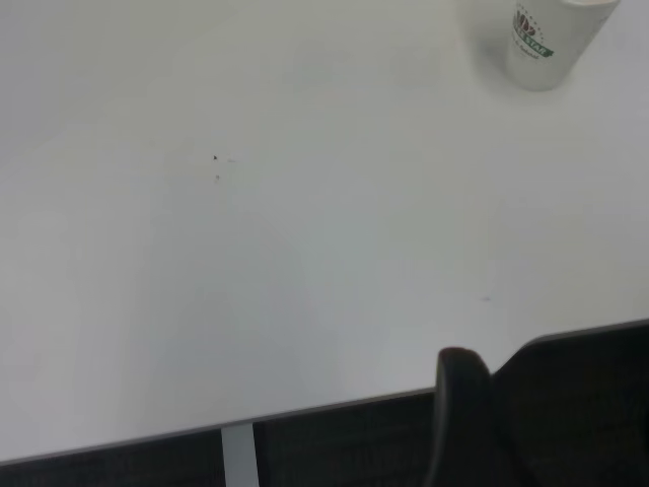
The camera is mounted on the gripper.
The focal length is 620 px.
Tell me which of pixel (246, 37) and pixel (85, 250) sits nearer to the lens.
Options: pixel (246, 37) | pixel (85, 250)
pixel (85, 250)
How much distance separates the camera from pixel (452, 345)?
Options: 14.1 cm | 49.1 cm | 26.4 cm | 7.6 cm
49.1 cm
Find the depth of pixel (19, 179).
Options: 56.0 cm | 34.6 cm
56.0 cm
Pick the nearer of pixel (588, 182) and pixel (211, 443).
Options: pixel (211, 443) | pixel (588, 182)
pixel (588, 182)
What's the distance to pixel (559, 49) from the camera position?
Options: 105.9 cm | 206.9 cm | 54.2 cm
54.2 cm
